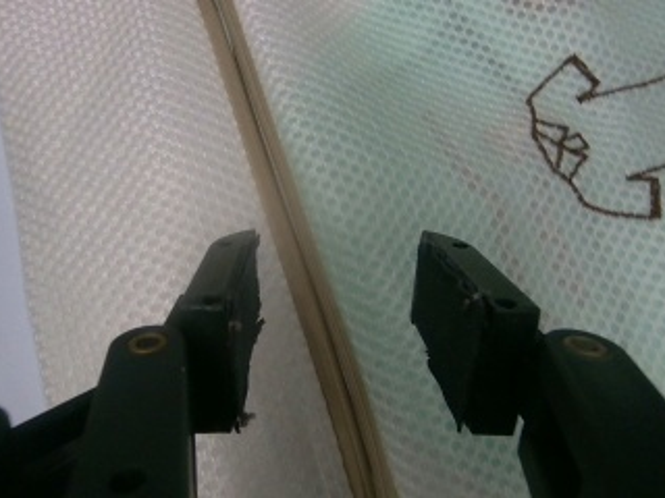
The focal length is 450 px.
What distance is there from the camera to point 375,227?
144mm

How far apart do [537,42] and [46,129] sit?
0.17m

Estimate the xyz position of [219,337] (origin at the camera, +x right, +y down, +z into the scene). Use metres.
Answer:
(-0.019, 0.014, 0.073)

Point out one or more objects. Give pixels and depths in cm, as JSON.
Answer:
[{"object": "zip strip", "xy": [300, 258], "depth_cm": 14.0}]

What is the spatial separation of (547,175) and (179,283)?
4.86 inches

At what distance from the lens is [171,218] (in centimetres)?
13.9

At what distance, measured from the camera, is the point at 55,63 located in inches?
5.84

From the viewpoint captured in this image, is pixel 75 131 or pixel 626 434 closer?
pixel 626 434

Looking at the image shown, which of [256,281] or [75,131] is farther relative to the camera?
[75,131]

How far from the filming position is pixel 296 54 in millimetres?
159

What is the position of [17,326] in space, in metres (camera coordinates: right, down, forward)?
(-0.098, 0.024, 0.132)

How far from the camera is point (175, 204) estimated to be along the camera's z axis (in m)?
0.14

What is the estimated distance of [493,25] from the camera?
0.555 ft

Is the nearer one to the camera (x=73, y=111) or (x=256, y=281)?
(x=256, y=281)

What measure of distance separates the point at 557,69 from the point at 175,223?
0.462 ft

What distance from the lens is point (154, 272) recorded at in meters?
0.12

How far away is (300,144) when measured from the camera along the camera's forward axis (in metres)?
0.15

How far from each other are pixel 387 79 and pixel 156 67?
8.2 cm
